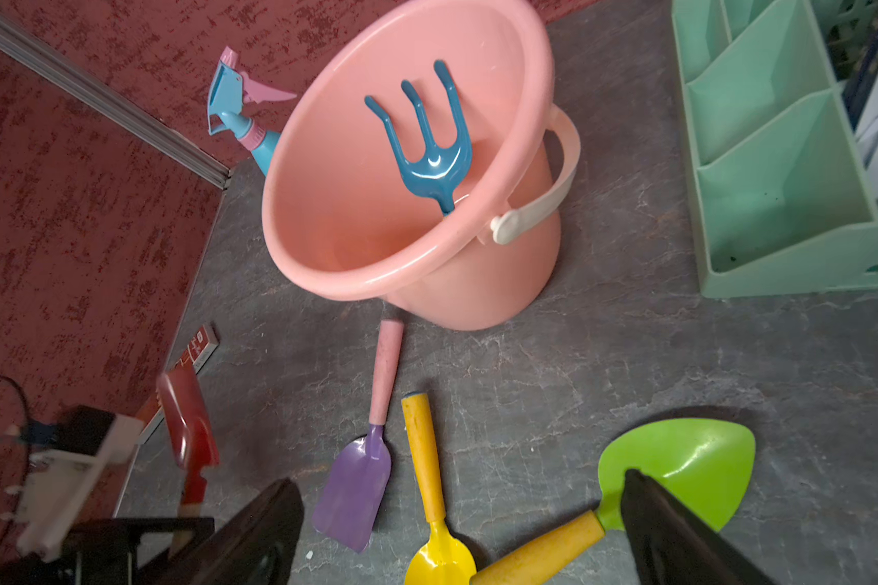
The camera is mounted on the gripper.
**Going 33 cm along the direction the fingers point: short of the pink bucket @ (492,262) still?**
nope

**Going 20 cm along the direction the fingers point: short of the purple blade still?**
nope

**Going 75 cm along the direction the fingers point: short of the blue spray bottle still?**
nope

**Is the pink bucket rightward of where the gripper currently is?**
yep

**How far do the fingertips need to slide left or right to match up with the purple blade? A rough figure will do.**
It comes to 11 cm left.

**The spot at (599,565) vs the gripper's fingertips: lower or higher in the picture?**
In the picture, the spot at (599,565) appears lower than the gripper's fingertips.

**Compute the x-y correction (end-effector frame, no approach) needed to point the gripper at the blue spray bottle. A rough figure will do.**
24 cm left and 11 cm up in the end effector's frame.

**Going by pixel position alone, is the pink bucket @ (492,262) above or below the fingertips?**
The pink bucket @ (492,262) appears above the fingertips in the image.

